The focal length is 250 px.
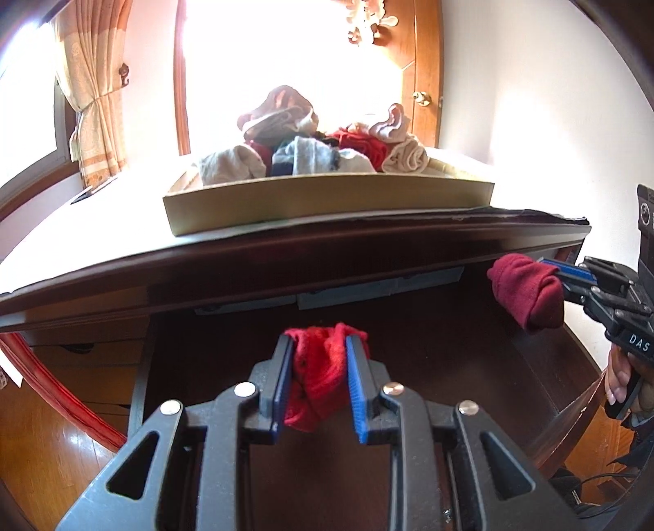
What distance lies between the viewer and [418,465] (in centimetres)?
4.6

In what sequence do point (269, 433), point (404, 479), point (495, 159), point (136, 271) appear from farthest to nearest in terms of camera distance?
point (495, 159) → point (136, 271) → point (269, 433) → point (404, 479)

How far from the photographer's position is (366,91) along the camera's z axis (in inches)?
37.43

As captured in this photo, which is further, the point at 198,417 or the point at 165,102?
the point at 165,102

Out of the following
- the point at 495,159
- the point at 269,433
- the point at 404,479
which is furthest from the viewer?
the point at 495,159

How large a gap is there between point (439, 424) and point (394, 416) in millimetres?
16

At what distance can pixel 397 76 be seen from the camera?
91.2 centimetres

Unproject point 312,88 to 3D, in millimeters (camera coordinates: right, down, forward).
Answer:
(-40, -1098, 1133)

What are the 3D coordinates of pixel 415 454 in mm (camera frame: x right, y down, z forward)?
(25, 45, 50)

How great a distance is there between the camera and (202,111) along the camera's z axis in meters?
0.972

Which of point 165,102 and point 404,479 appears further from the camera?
point 165,102

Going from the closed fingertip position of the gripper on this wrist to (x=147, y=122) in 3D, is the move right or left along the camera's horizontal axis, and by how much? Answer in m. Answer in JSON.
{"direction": "left", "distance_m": 0.800}

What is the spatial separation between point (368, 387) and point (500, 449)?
1.98 inches

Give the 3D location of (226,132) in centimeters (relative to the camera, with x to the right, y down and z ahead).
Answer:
(-50.5, -79.5, 111.7)

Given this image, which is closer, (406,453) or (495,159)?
(406,453)

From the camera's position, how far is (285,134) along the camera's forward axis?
0.224 metres

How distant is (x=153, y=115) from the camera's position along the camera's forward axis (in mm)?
782

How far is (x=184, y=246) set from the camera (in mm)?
152

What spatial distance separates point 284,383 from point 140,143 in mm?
1293

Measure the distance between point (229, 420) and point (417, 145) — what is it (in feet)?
1.004

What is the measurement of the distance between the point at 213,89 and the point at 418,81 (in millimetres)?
1054

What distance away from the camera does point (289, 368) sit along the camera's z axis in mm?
99

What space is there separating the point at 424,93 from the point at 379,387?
139.1 centimetres

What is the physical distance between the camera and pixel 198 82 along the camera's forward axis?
856mm

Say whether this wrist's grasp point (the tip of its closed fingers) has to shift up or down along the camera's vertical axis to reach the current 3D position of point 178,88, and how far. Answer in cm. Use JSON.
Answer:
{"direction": "up", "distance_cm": 93.4}

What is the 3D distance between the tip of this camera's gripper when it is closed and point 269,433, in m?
0.069

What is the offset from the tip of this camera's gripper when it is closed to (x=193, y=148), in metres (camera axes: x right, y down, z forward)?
(-0.662, -0.724, 0.932)
